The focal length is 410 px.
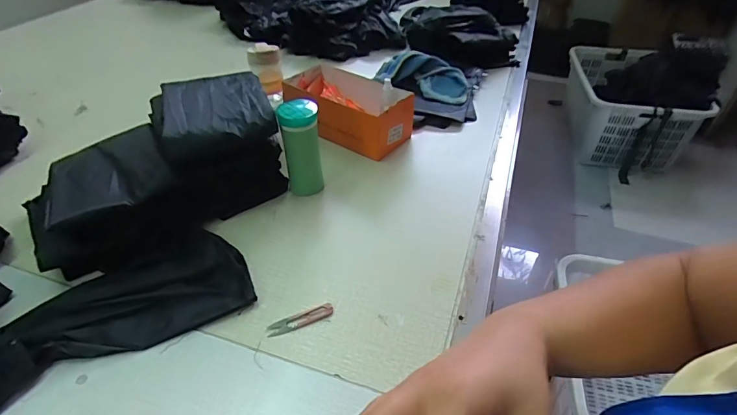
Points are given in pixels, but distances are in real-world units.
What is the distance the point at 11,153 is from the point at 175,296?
27.01 inches

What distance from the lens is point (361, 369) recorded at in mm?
578

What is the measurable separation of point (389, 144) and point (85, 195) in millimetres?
637

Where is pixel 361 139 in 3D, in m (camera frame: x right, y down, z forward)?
(-0.016, -0.164, 1.002)

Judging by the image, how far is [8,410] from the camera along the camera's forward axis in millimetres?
543

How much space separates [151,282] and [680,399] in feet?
2.299

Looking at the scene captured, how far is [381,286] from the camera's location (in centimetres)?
69.8

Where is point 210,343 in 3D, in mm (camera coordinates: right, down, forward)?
(-233, 202, 611)

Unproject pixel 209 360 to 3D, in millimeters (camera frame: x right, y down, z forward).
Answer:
(-227, 219, 591)

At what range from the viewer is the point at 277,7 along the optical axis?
1588mm

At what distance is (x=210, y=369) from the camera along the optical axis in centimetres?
58.2

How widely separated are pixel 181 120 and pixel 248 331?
1.296ft

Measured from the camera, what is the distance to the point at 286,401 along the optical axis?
1.796ft

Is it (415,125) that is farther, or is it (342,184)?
(415,125)

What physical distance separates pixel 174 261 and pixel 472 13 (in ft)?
4.787

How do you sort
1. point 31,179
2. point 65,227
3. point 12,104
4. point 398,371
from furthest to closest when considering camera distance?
1. point 12,104
2. point 31,179
3. point 65,227
4. point 398,371

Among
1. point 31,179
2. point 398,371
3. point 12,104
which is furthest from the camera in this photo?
point 12,104

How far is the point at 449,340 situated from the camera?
2.033 feet

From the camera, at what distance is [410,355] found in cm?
59.3

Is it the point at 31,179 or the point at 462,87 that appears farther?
the point at 462,87

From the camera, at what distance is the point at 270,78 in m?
1.065

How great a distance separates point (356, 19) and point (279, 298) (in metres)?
1.102

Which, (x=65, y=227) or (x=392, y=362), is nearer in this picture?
(x=392, y=362)
